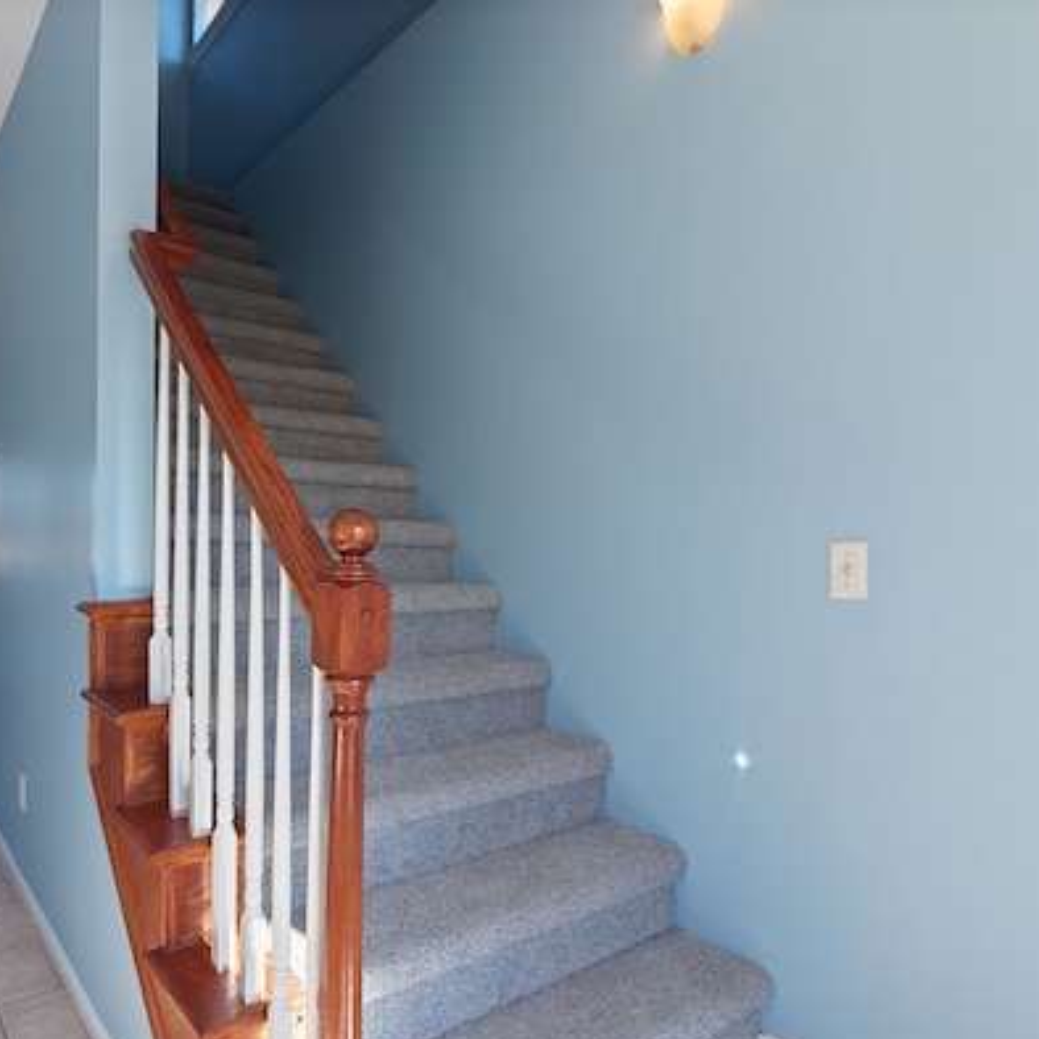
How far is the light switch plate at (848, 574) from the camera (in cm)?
165.5
